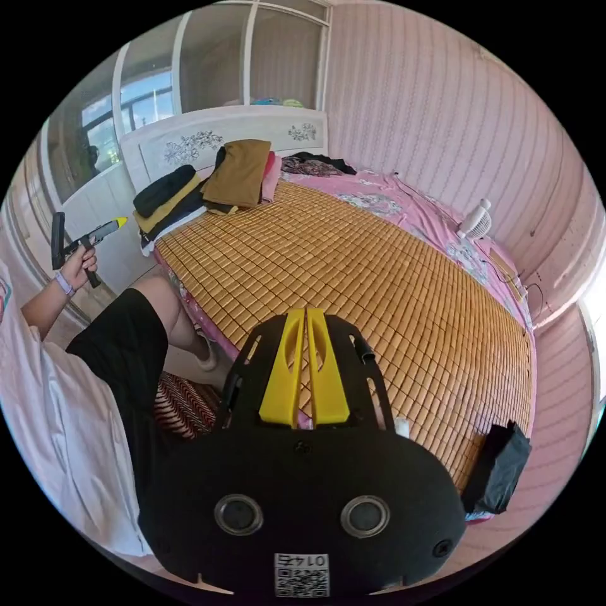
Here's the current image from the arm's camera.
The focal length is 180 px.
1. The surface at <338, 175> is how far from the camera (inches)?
Looks like 42.5 inches.
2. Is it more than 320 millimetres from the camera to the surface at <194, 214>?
Yep.
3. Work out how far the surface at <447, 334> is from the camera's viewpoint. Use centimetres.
The depth is 41.0 centimetres.
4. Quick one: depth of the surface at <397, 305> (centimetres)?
Roughly 45.2 centimetres.
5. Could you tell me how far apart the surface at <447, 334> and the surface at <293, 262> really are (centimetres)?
Just about 50.4 centimetres.
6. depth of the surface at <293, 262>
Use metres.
The depth is 0.512 metres.
